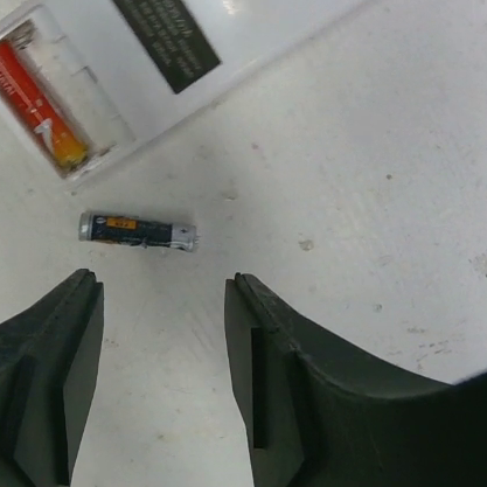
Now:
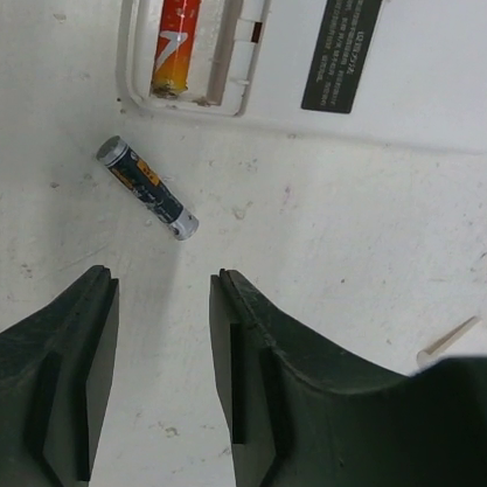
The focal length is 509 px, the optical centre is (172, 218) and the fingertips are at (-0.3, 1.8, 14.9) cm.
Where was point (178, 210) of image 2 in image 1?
[167, 232]
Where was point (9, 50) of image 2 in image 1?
out of view
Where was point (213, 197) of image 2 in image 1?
[196, 199]
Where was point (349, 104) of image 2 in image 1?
[213, 55]
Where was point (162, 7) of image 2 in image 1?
[17, 117]
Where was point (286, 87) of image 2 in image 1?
[146, 93]
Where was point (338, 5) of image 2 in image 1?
[127, 1]
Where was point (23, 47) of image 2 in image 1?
out of view
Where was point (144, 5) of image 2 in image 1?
[8, 125]
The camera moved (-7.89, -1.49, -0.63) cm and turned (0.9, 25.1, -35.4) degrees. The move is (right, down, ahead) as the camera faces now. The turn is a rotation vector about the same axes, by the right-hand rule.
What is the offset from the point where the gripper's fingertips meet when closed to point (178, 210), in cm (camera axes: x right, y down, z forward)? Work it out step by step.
In image 1: (167, 232)
Lens distortion: small
With the camera's turn undone = (167, 232) rotated by (-0.9, -25.1, 35.4) degrees = (-68, 163)
Shift in x = -68 - 178 = -246 px
Pixels from centre = -68 - 172 = -240 px
Depth = (focal length · move right - pixels from centre · move ahead) / shift = (509 · (-7.89) - (-240) · (-0.63)) / (-246) = (-4016.01 - 151.2) / (-246) = -4167.21 / (-246) = 16.9 cm
Right of the camera = (x - centre x) · depth / focal length = (178 - 172) · 16.9 / 509 = 0.2 cm
Down from the camera = (y - centre y) · depth / focal length = (210 - 218) · 16.9 / 509 = -0.3 cm
Offset = (right, down, depth) - fingertips = (0.2, -0.3, 16.9) - (-0.3, 1.8, 14.9) = (0.5, -2.1, 2.0) cm
If I closed now, would that point be between the fingertips? no
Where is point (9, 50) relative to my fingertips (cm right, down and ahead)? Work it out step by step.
In image 1: out of view, so can't triangulate
Estimated depth ≈ 14.6 cm
Right of the camera = (x - centre x) · depth / focal length = (9 - 172) · 14.6 / 509 = -4.7 cm
Down from the camera = (y - centre y) · depth / focal length = (50 - 218) · 14.6 / 509 = -4.8 cm
Offset = (right, down, depth) - fingertips = (-4.7, -4.8, 14.6) - (-0.3, 1.8, 14.9) = (-4.4, -6.6, -0.3) cm
If I closed now, would that point be between the fingertips? no
